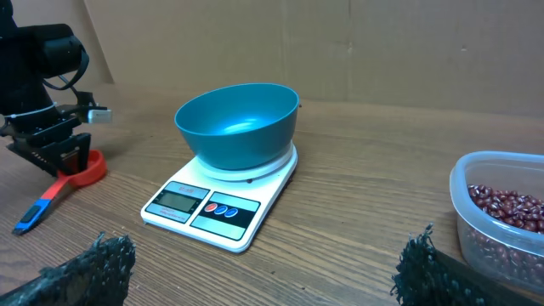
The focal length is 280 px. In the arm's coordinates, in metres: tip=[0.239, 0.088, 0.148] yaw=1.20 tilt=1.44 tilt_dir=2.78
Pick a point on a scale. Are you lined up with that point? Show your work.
Scale: at (216, 208)
Where the gripper would land if lowered straight down: below the picture
Offset right in the picture ~ -0.079 m
Offset up in the picture ~ 0.181 m
Picture right, in the arm's axes = (cos(yaw), sin(yaw)) = (cos(1.20), sin(1.20)) = (0.362, 0.932)
Picture up, in the arm's axes = (-sin(yaw), cos(yaw)) = (-0.932, 0.362)
Move = offset right * picture right + offset up * picture up = -0.079 * (0.362, 0.932) + 0.181 * (-0.932, 0.362) = (-0.197, -0.008) m
New position = tip + move = (0.239, 0.088) + (-0.197, -0.008) = (0.042, 0.080) m
Distance to move = sqrt((-0.197)**2 + (-0.008)**2) = 0.197 m
Lined up (within 0.02 m)? 0.197 >= 0.02, so no
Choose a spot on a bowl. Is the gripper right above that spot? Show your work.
Bowl: at (238, 123)
Where the gripper would land if lowered straight down: below the picture
Offset right in the picture ~ -0.066 m
Offset up in the picture ~ 0.347 m
Picture right, in the arm's axes = (cos(yaw), sin(yaw)) = (cos(1.20), sin(1.20)) = (0.362, 0.932)
Picture up, in the arm's axes = (-sin(yaw), cos(yaw)) = (-0.932, 0.362)
Move = offset right * picture right + offset up * picture up = -0.066 * (0.362, 0.932) + 0.347 * (-0.932, 0.362) = (-0.347, 0.064) m
New position = tip + move = (0.239, 0.088) + (-0.347, 0.064) = (-0.108, 0.152) m
Distance to move = sqrt((-0.347)**2 + 0.064**2) = 0.353 m
Lined up (within 0.02 m)? 0.353 >= 0.02, so no
